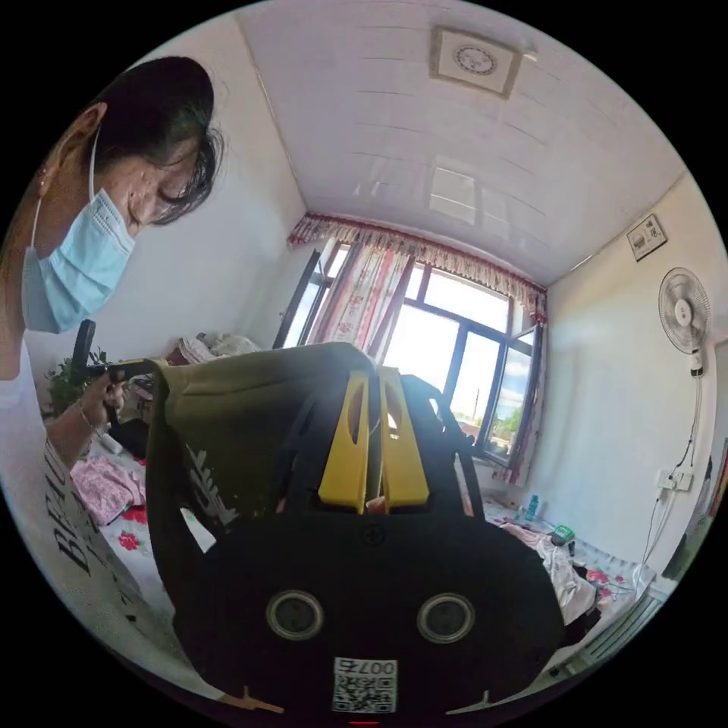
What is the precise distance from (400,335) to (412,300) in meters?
0.475

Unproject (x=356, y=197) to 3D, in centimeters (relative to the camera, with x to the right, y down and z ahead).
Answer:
(-11.6, -202.2, 197.2)

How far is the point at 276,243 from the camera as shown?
2000 millimetres

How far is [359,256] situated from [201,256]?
5.764ft

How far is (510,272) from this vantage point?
2.412 metres

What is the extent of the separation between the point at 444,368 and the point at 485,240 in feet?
5.559

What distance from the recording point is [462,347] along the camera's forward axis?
8.285 feet

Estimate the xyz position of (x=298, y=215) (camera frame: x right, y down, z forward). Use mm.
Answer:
(-846, -1961, 2161)

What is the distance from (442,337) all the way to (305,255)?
76.40 inches

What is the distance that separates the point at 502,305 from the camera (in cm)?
263.0

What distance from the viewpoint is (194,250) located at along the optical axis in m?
1.088

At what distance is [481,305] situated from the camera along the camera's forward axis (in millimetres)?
2603

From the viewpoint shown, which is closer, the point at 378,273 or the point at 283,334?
the point at 283,334

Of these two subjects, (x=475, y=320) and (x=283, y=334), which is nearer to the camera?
(x=283, y=334)

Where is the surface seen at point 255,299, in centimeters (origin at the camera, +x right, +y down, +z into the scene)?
(-117.8, -78.3, 200.8)

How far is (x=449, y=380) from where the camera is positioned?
247.9 cm

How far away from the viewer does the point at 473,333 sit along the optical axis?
2586 millimetres

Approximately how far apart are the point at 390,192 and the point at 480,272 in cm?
151.2

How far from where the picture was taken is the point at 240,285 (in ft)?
5.691

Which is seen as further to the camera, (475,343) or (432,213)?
(475,343)

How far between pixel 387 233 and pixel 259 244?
1528 mm
